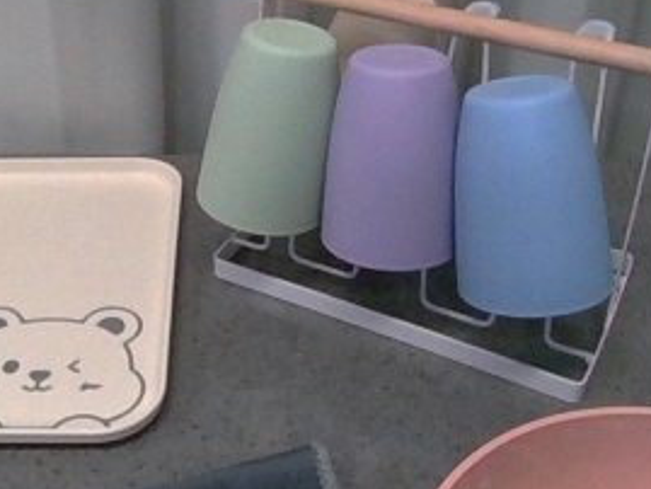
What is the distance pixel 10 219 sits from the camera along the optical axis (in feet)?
2.156

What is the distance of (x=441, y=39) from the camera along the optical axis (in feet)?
1.815

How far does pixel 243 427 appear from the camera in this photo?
20.18 inches

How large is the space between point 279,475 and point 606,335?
0.216 metres

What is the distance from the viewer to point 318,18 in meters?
0.587

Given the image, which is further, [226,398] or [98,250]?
[98,250]

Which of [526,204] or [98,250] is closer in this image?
[526,204]

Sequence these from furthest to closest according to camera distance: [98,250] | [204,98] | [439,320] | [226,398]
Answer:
[204,98] → [98,250] → [439,320] → [226,398]

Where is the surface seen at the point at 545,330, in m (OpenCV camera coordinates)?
(0.123, 0.048, 0.566)

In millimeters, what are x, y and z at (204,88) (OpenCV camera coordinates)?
(-94, -121, 738)

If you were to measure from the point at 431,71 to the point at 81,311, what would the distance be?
0.837 ft

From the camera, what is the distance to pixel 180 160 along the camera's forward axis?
0.737 m

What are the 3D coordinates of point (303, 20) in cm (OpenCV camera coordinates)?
(-1.4, -13.5, 57.7)

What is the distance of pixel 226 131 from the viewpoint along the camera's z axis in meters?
0.545

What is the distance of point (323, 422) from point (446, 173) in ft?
0.480

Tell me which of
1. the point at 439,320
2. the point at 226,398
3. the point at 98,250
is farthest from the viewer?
the point at 98,250

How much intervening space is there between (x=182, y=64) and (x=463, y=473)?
458 mm

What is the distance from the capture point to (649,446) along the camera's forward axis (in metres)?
0.396

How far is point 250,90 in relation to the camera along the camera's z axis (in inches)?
20.61

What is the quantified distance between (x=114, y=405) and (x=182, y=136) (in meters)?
0.303

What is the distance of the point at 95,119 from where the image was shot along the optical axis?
0.723 metres

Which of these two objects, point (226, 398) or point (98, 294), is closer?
point (226, 398)

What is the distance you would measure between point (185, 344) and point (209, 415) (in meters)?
0.058
